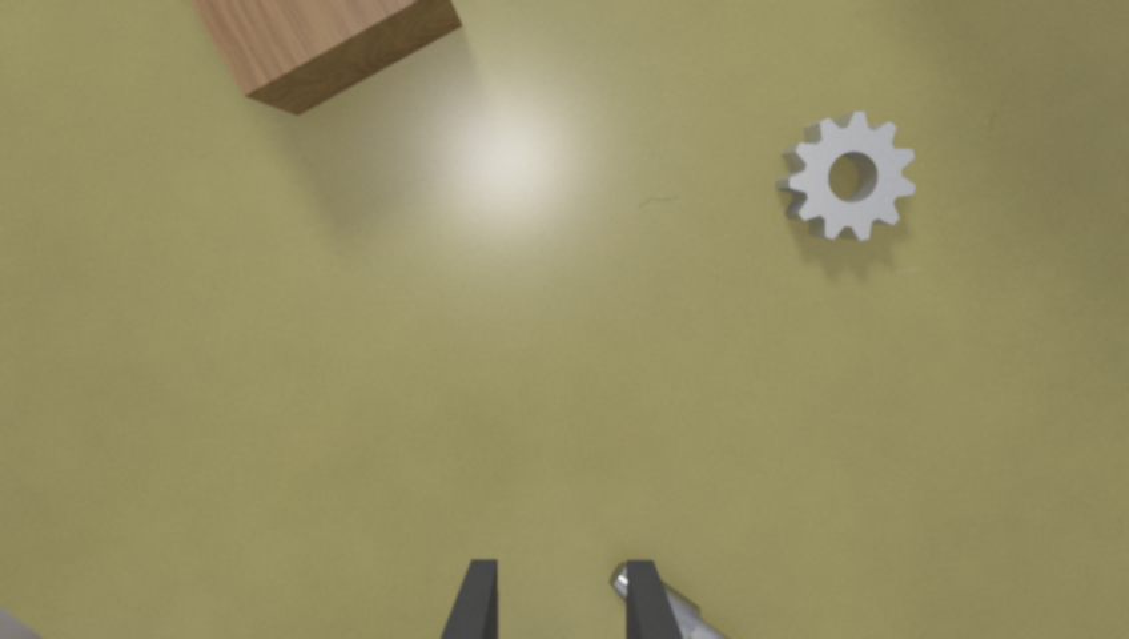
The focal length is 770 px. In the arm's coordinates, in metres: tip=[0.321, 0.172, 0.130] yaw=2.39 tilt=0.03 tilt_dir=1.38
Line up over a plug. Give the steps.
Plug: pixel (680, 607)
Spot straight below the gripper: (559, 530)
Gap right in the image ≈ 0.033 m
Gap up in the image ≈ -0.017 m
Image right, in the arm's axes = (cos(yaw), sin(yaw)) = (cos(2.39), sin(2.39)) = (-0.731, 0.683)
Image up, in the arm's axes = (-sin(yaw), cos(yaw)) = (-0.683, -0.731)
Move = gap right × image right + gap up × image up = 0.033 × (-0.731, 0.683) + (-0.017) × (-0.683, -0.731) = (-0.013, 0.035) m
Target = tip + move = (0.321, 0.172) + (-0.013, 0.035) = (0.308, 0.207) m
Distance to move = √((-0.013)² + 0.035²) = 0.037 m
Already lined up (within 0.02 m)? 0.037 ≥ 0.02, so no
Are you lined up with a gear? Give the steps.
Gear: pixel (870, 168)
Spot straight below the gripper: (559, 530)
Gap right in the image ≈ 0.076 m
Gap up in the image ≈ 0.097 m
Image right, in the arm's axes = (cos(yaw), sin(yaw)) = (cos(2.39), sin(2.39)) = (-0.731, 0.683)
Image up, in the arm's axes = (-sin(yaw), cos(yaw)) = (-0.683, -0.731)
Move = gap right × image right + gap up × image up = 0.076 × (-0.731, 0.683) + 0.097 × (-0.683, -0.731) = (-0.122, -0.019) m
Target = tip + move = (0.321, 0.172) + (-0.122, -0.019) = (0.199, 0.153) m
Distance to move = √((-0.122)² + (-0.019)²) = 0.123 m
Lined up (within 0.02 m)? 0.123 ≥ 0.02, so no
